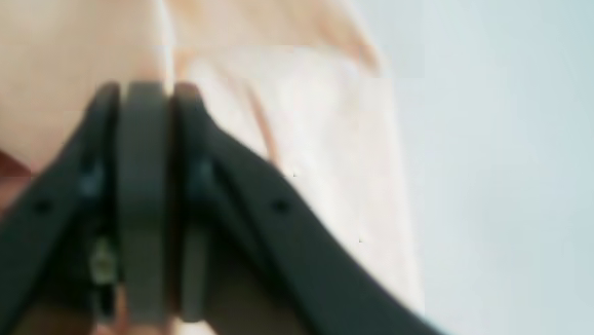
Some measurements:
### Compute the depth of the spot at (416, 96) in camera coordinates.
The spot at (416, 96) sits about 196 millimetres away.

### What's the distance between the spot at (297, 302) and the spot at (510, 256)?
About 134 millimetres.

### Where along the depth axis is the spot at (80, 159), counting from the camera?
I'd estimate 86 millimetres.

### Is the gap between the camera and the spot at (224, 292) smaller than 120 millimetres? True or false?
true

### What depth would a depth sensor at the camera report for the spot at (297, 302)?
Estimated at 68 millimetres.

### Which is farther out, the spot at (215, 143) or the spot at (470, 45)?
The spot at (470, 45), it's more distant.

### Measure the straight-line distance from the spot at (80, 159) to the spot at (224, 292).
~32 millimetres

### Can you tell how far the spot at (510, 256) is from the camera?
The spot at (510, 256) sits about 187 millimetres away.

